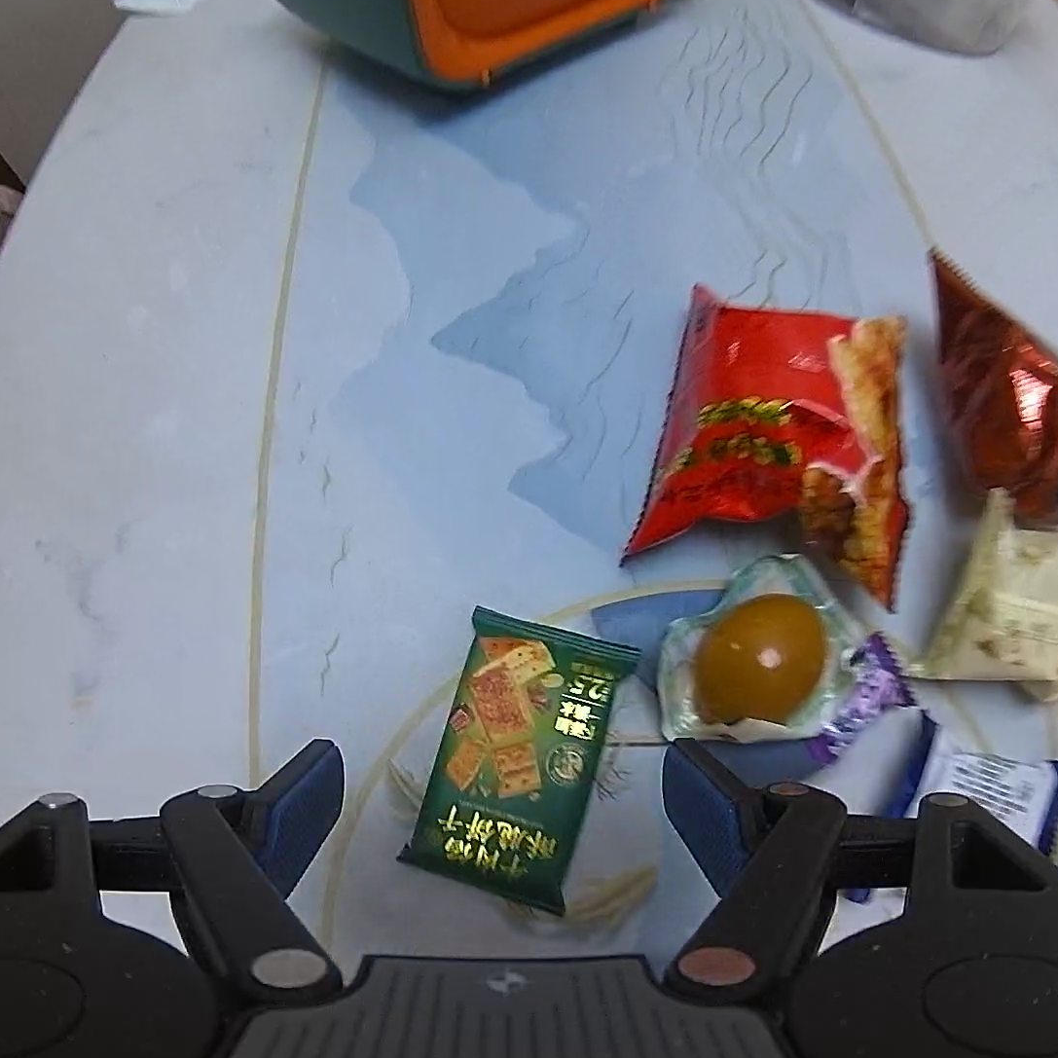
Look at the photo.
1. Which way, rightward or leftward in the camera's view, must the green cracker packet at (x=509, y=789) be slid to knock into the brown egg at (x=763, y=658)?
rightward
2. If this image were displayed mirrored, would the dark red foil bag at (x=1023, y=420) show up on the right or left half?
left
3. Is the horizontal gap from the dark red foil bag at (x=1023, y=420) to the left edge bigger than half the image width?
yes
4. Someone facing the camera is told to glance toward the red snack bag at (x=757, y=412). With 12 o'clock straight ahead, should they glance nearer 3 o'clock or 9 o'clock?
9 o'clock
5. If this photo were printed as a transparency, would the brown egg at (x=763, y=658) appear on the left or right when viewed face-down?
left
